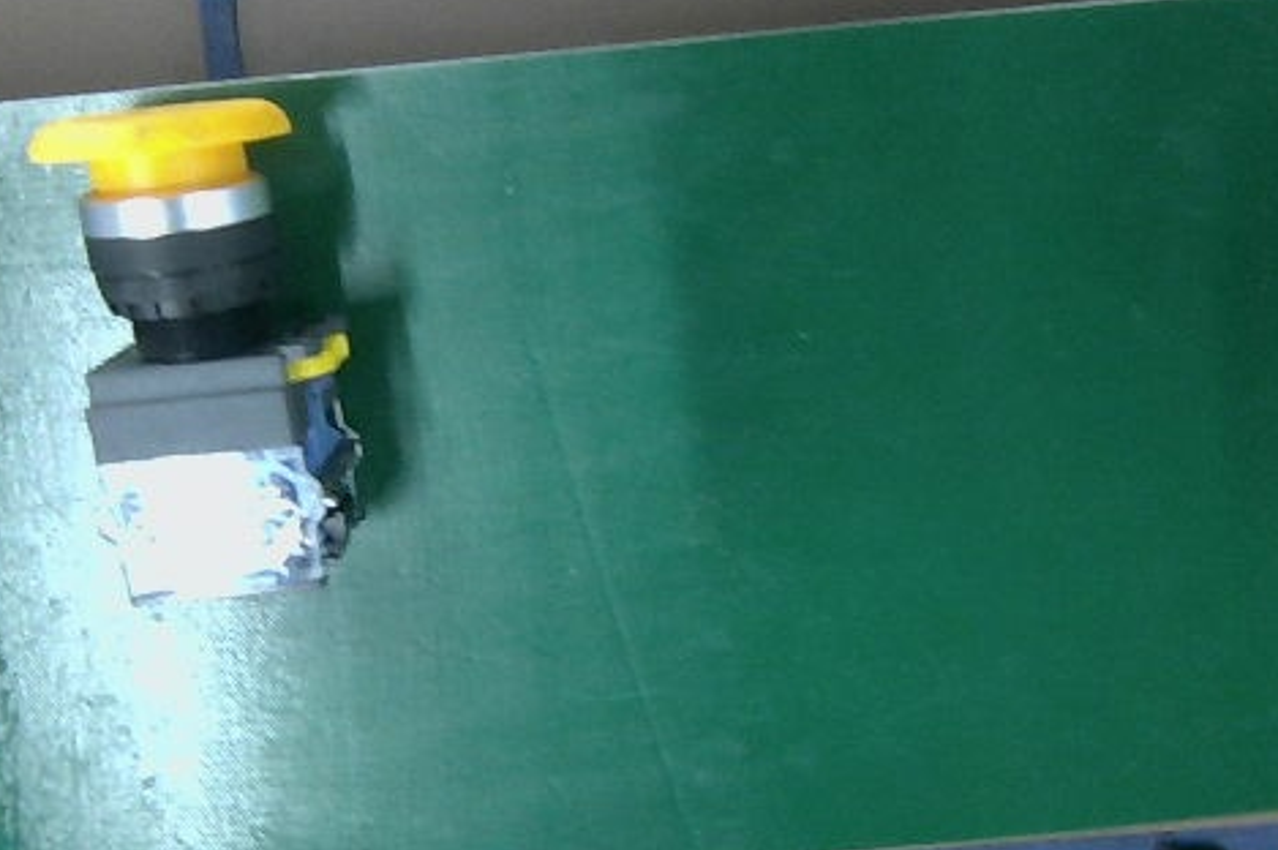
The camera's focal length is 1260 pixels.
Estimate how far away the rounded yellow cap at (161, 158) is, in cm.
20.0
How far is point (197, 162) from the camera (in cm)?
20.6
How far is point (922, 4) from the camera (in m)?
0.281
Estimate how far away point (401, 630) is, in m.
0.231
